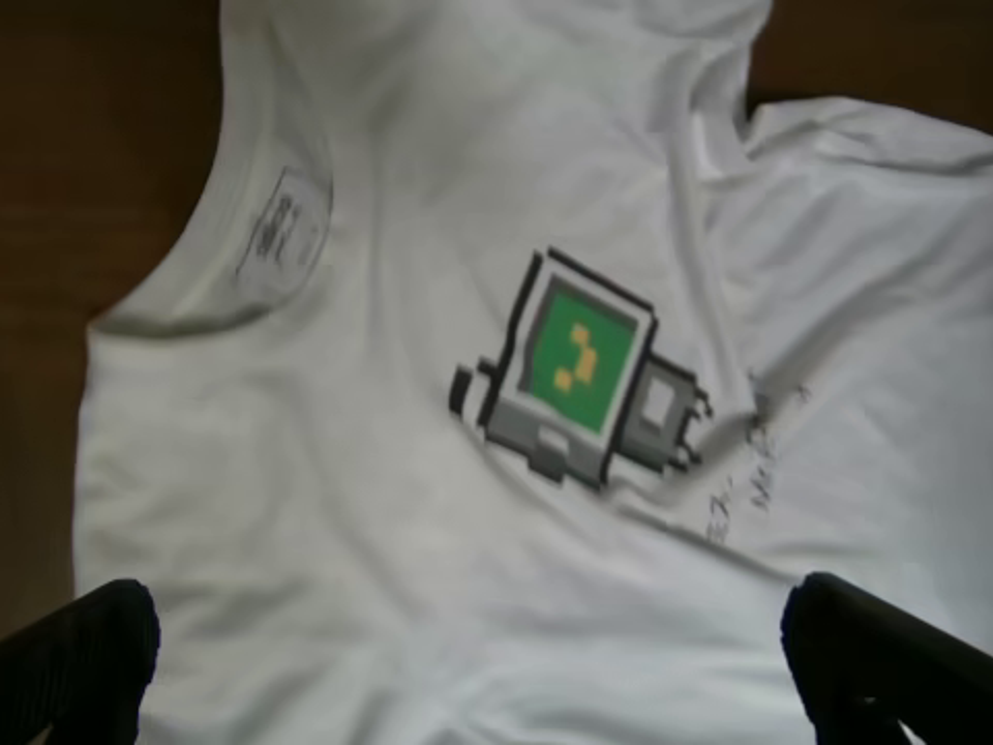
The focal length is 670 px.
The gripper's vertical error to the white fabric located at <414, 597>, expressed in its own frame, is 6.6 in down.
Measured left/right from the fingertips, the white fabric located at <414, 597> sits 1.1 in left.
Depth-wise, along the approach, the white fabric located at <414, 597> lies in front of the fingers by 6.8 in.
